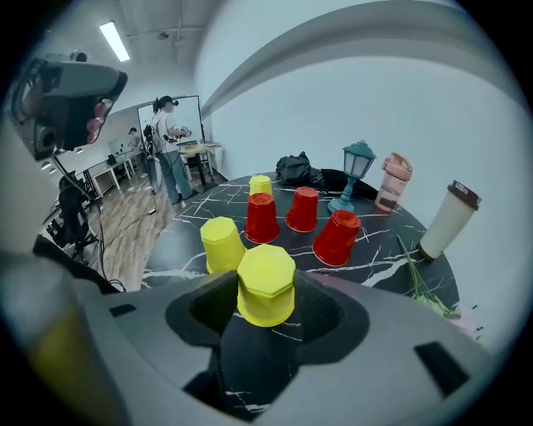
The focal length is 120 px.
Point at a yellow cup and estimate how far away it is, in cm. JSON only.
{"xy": [260, 184], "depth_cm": 28.7}
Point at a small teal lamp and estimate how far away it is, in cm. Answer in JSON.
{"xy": [360, 157], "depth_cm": 21.8}
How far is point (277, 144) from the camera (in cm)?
90.4
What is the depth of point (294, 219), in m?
0.26
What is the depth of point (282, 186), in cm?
45.2
